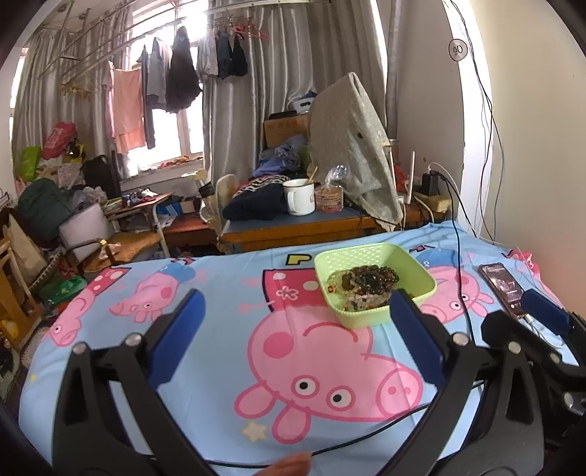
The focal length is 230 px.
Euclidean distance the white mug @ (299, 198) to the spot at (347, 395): 486 millimetres
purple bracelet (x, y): No purple bracelet visible
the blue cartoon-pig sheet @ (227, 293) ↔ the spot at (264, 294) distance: 74 millimetres
